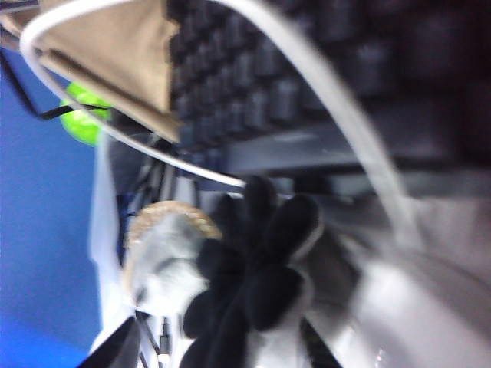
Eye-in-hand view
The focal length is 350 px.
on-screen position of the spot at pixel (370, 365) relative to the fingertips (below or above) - below
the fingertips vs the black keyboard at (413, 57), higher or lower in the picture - lower
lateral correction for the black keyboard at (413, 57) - 2 inches to the right
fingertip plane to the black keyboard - 1 inch
